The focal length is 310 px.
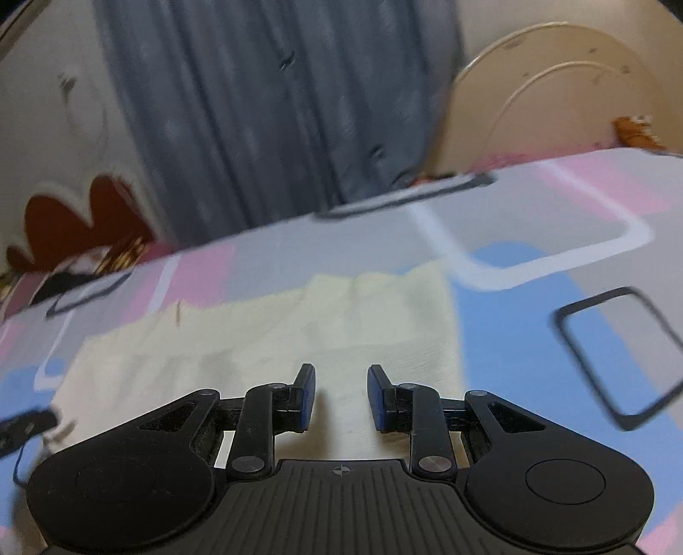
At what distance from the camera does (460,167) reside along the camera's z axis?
1.08 metres

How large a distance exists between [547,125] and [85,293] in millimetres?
1575

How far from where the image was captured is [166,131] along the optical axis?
0.97 m

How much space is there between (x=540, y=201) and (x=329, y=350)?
0.951 ft

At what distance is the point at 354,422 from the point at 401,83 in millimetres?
1086

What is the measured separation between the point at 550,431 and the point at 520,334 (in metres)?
0.15

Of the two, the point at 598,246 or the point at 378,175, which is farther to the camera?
the point at 378,175

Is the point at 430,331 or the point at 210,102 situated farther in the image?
the point at 210,102

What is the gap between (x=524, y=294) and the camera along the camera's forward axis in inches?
8.29

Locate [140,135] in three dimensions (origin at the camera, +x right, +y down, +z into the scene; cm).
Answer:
(-77.0, -65.3, 99.7)

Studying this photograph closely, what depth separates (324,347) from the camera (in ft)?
0.74

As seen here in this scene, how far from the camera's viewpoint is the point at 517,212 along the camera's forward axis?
0.29 metres

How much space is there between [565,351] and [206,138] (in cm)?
122.1

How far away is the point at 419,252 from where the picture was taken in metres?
0.29

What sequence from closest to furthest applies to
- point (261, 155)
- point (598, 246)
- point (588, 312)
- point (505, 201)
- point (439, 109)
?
point (588, 312) → point (598, 246) → point (505, 201) → point (439, 109) → point (261, 155)

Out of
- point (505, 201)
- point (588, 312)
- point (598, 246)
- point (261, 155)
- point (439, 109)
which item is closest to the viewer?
point (588, 312)

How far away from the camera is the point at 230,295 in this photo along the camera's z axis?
318 millimetres

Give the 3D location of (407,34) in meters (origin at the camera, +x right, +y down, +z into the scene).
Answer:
(0.261, -0.890, 0.786)

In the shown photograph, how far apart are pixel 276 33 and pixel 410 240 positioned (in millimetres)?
1037

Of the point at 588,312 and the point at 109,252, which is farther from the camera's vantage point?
the point at 109,252

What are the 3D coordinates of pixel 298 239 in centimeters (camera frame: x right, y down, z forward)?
(-3.8, -6.6, 36.7)

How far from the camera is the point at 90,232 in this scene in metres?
1.23

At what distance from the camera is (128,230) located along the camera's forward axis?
125.2cm
